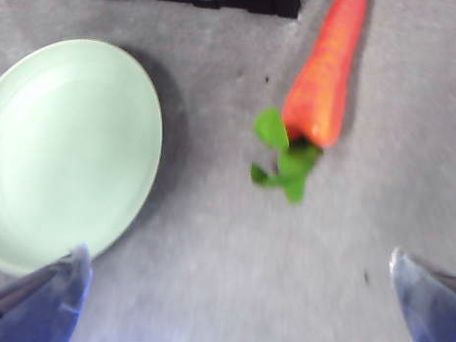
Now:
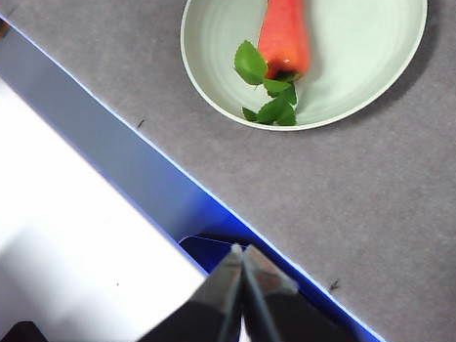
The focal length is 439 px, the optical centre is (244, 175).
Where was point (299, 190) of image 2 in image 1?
[114, 314]
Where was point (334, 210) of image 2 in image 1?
[150, 322]
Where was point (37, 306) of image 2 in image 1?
out of view
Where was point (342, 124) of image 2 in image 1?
[134, 233]
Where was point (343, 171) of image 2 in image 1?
[147, 279]
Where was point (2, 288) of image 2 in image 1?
out of view
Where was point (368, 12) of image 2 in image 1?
[125, 118]
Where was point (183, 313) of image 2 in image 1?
on the gripper
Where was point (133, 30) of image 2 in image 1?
out of view
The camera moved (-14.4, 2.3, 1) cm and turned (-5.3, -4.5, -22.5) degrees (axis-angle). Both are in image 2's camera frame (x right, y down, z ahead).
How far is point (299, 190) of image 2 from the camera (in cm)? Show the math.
Match in image 1: (114, 314)
Lens distortion: small
Corrected for the turn = (114, 314) rotated by (5.3, 4.5, 22.5) degrees = (119, 218)
Parallax in x = 119 - 299 = -180 px
Pixels from centre = 119 - 244 = -125 px
Depth = (focal length * move right - pixels from centre * move ahead) / parallax = (439 * (-14.4) - (-125) * 1) / (-180) = (-6321.6 - (-125)) / (-180) = -6196.6 / (-180) = 34.4 cm
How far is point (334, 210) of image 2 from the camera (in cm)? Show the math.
Match in image 1: (150, 322)
Lens distortion: small
Corrected for the turn = (150, 322) rotated by (5.3, 4.5, 22.5) degrees = (147, 239)
Parallax in x = 147 - 334 = -187 px
Pixels from centre = 147 - 244 = -97 px
Depth = (focal length * move right - pixels from centre * move ahead) / parallax = (439 * (-14.4) - (-97) * 1) / (-187) = (-6321.6 - (-97)) / (-187) = -6224.6 / (-187) = 33.3 cm
